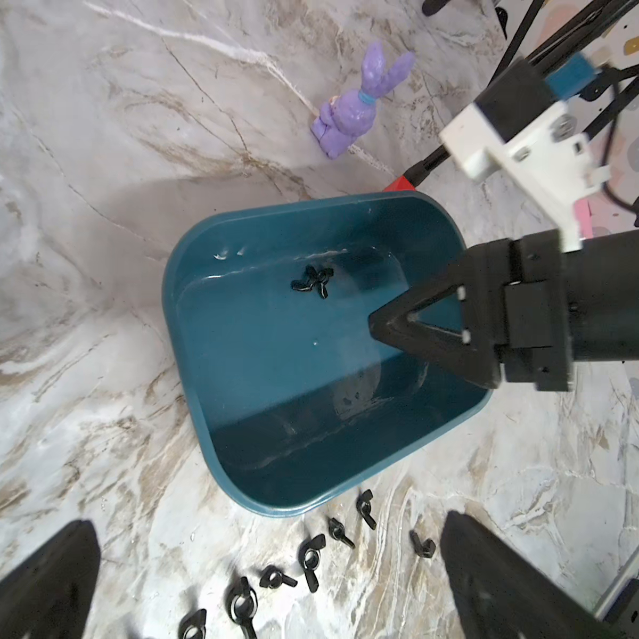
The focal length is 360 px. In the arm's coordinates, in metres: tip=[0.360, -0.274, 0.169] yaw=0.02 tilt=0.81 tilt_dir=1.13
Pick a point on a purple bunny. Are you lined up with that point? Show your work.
Purple bunny: pixel (346, 118)
Spot straight below the gripper: (170, 472)
Error right in the picture ≈ 0.112 m
Error up in the picture ≈ 0.250 m
Picture right, in the arm's axes = (cos(yaw), sin(yaw)) = (cos(0.02), sin(0.02)) = (1.000, 0.020)
Picture up, in the arm's axes = (-sin(yaw), cos(yaw)) = (-0.020, 1.000)
Move = error right · picture right + error up · picture up = 0.112 · (1.000, 0.020) + 0.250 · (-0.020, 1.000) = (0.107, 0.252) m
New position = tip + move = (0.360, -0.274) + (0.107, 0.252) = (0.467, -0.022) m
Distance to move = √(0.107² + 0.252²) = 0.274 m
Lined up (within 0.02 m)? 0.274 ≥ 0.02, so no
